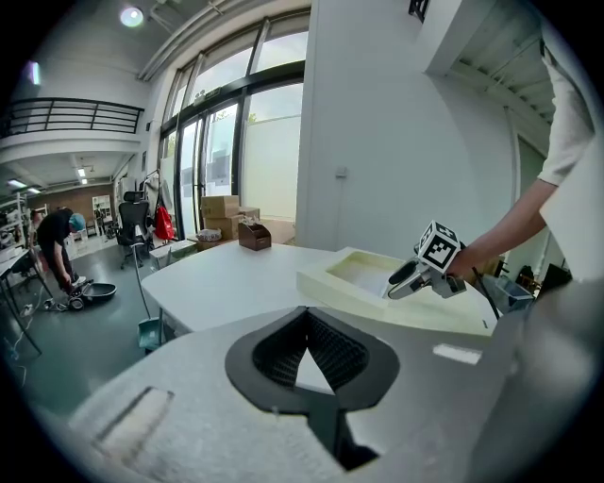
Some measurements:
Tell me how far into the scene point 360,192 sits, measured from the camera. 43.1 inches
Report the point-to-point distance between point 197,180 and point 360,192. 95.4 inches
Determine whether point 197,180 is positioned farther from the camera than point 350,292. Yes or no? yes
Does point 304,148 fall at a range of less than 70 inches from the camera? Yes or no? yes
